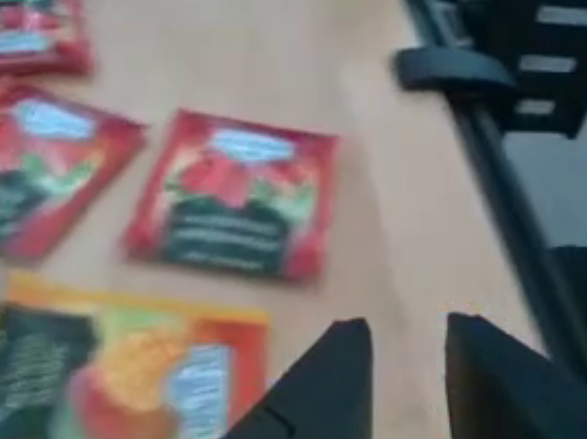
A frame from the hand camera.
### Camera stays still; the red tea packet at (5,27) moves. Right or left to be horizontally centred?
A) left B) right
B) right

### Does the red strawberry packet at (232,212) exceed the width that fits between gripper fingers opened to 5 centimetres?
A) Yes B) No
A) Yes

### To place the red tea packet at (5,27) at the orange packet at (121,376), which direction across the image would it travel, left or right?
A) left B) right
B) right

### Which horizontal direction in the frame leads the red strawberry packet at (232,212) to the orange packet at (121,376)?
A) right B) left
B) left

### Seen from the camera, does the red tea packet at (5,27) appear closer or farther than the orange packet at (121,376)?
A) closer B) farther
B) farther

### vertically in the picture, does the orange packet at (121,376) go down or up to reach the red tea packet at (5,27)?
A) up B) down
A) up

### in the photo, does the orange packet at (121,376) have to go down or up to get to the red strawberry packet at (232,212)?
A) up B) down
A) up

